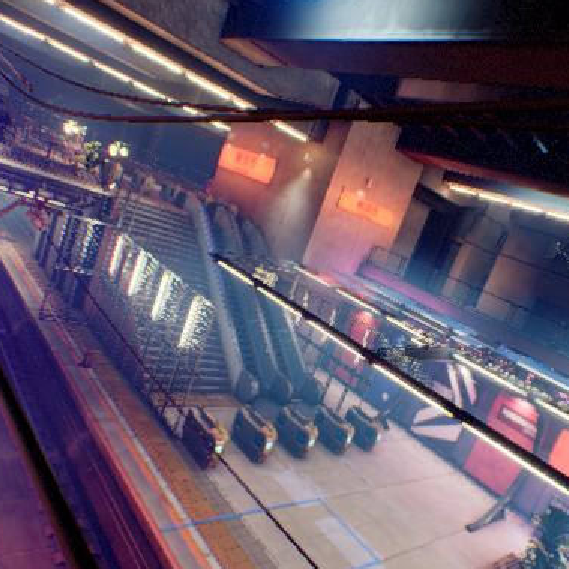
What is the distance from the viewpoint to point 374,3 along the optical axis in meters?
14.3

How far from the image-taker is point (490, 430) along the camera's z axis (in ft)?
24.3

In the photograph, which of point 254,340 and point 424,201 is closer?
point 254,340

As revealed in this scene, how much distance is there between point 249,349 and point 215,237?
7193 mm

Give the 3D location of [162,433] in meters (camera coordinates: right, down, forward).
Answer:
(-4.06, 5.22, 17.10)

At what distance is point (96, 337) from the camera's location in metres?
23.7

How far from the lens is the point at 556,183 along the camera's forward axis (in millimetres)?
19893

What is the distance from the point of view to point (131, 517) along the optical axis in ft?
44.1

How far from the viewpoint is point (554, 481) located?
630 centimetres

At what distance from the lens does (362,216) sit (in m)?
28.1

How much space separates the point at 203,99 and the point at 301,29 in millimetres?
22154

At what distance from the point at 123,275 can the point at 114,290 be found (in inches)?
30.8

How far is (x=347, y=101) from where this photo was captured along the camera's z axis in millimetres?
25616

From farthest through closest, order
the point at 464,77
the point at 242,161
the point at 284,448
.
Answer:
1. the point at 242,161
2. the point at 284,448
3. the point at 464,77

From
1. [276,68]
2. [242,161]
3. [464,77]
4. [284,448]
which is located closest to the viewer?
[464,77]

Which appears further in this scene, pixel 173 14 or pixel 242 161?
pixel 242 161

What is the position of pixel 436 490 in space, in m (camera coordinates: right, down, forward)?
(6.44, 8.73, 18.82)

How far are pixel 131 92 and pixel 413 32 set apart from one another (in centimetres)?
4914

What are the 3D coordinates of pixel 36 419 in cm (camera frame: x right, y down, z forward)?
(-841, 482, 1800)

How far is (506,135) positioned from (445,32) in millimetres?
10904

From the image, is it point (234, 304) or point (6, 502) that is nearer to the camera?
point (6, 502)

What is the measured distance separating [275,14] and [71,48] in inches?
761

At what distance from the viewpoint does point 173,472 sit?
49.3 ft
